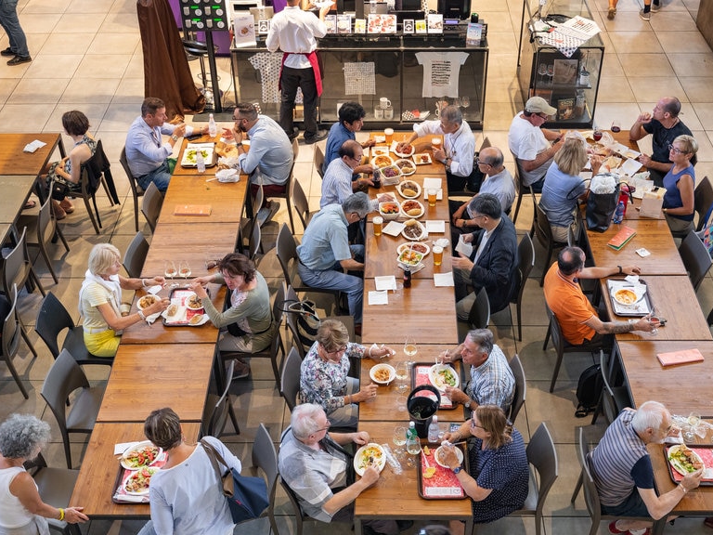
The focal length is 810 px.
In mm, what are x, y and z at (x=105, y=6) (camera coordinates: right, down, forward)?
(-4343, -4523, 14074)

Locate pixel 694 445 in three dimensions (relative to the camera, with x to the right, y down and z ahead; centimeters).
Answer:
(248, 130, 585)

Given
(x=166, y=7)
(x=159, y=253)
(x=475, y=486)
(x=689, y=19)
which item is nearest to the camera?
(x=475, y=486)

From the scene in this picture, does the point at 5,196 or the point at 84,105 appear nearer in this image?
the point at 5,196

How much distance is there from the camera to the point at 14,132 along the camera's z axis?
36.1 feet

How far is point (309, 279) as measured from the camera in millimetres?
7773

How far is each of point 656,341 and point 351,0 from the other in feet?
26.6

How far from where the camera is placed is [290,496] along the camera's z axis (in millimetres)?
5819

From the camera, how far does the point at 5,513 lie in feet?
18.2

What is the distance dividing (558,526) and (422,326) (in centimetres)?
194

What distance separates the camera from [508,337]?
8087mm

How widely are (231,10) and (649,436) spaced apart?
28.4 feet

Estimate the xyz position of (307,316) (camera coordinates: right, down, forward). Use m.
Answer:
(-0.42, 0.42, 6.96)

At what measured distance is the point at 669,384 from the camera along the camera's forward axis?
6288mm

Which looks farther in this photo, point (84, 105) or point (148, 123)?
point (84, 105)

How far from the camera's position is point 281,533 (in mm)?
6510

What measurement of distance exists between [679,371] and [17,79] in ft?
33.9

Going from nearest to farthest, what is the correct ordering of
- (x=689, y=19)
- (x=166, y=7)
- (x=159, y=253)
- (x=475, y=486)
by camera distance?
(x=475, y=486) < (x=159, y=253) < (x=166, y=7) < (x=689, y=19)

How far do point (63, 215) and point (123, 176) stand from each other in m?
1.04

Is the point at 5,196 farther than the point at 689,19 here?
No

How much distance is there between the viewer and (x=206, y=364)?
258 inches

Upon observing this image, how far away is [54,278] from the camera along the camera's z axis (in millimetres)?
8888

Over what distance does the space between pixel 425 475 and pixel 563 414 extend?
2.20 metres
